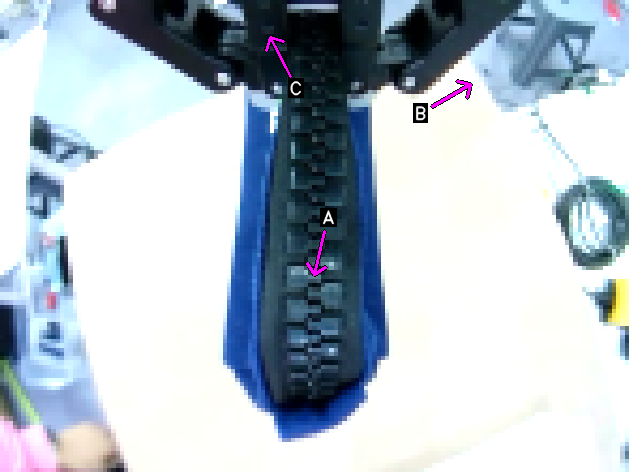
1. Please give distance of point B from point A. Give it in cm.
The distance is about 43.1 cm.
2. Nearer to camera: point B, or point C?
That would be point C.
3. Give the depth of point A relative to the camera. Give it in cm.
7.8 cm, roughly.
